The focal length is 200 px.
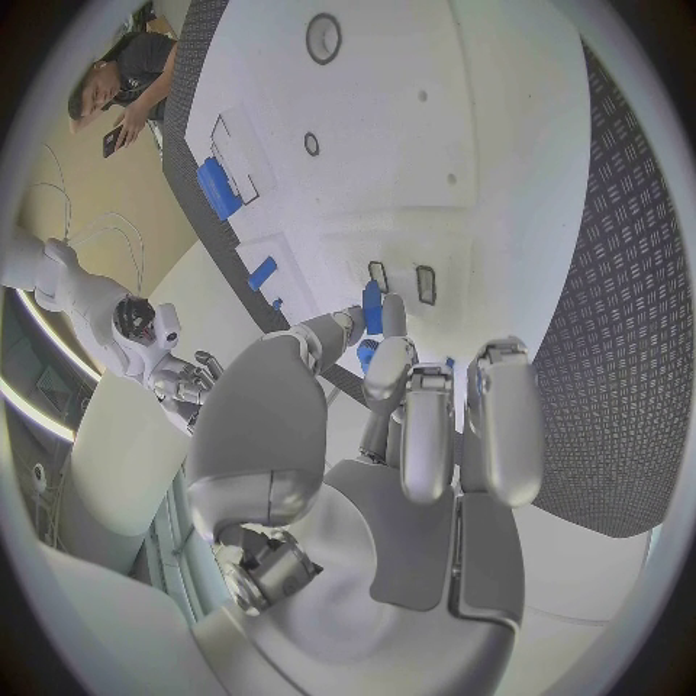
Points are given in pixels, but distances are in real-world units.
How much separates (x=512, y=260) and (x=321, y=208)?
0.397ft

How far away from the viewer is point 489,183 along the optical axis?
5.8 centimetres

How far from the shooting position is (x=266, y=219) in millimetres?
182

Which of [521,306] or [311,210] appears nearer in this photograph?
[521,306]

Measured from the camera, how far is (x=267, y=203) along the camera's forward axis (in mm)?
164

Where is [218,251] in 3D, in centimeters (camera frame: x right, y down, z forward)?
(-31.6, -19.1, 38.5)

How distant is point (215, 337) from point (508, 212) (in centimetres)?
165.8

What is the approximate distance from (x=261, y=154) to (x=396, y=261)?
5.17 inches

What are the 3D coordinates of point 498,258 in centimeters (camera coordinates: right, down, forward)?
(7.1, -3.6, 7.6)

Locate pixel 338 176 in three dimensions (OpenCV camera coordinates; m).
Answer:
(-0.007, -0.082, 0.098)

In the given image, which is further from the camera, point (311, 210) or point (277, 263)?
point (277, 263)

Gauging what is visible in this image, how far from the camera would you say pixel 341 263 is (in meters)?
0.153

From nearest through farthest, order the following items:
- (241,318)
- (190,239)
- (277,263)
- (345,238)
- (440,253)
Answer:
(440,253) < (345,238) < (277,263) < (190,239) < (241,318)

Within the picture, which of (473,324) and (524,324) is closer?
(524,324)

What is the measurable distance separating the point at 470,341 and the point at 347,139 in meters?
0.124

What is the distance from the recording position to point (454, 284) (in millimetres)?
100

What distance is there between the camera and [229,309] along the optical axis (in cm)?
133.9

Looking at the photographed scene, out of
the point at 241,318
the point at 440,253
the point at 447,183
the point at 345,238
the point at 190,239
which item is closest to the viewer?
the point at 447,183

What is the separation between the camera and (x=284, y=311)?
0.300 meters

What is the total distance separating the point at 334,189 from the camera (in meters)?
0.107

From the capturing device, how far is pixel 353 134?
7.5 cm

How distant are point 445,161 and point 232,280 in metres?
0.533

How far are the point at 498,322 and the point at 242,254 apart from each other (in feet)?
1.032
